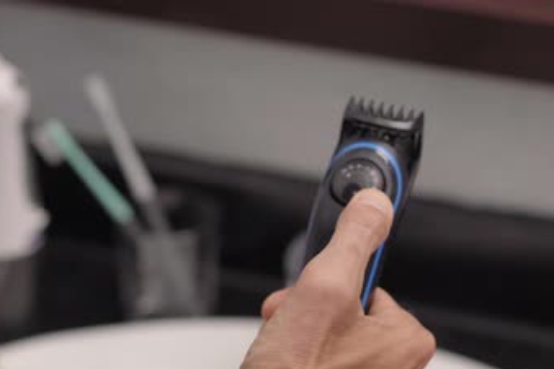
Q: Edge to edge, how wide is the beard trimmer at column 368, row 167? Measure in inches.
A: The beard trimmer at column 368, row 167: about 1.6 inches.
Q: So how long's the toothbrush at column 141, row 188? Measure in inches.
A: 7.5 inches or so.
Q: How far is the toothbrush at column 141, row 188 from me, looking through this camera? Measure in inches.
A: 47.4 inches, roughly.
